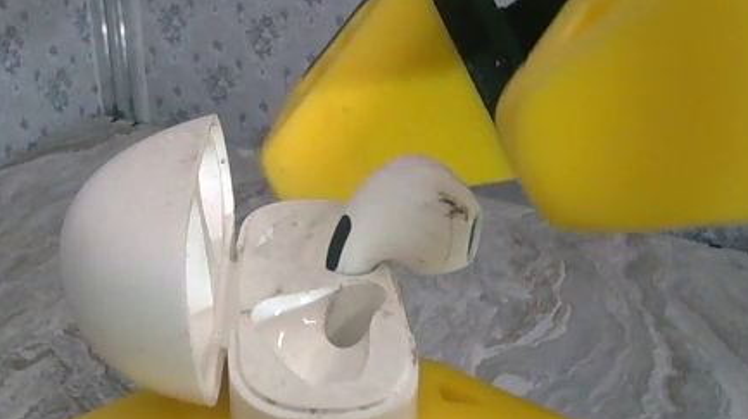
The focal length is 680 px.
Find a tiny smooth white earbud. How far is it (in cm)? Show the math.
Pixel: (413, 214)
Endpoints: (343, 216), (480, 213)
Size in pixels = √((480 - 343)² + (216 - 213)²) = 137 px
Actual size ≈ 1.5 cm
Depth = focal length × actual size / size in pixels = 680 × 1.5 / 137 = 7.4 cm
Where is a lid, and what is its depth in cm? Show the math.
Pixel: (149, 228)
Endpoints: (136, 381), (155, 135)
Size in pixels = √((155 - 136)² + (381 - 135)²) = 247 px
Actual size ≈ 2.6 cm
Depth = focal length × actual size / size in pixels = 680 × 2.6 / 247 = 7.2 cm
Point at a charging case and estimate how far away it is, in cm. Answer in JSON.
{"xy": [180, 300], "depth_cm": 6.2}
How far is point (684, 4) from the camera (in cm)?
4.9
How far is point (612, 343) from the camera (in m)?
0.453
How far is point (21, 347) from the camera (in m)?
0.437
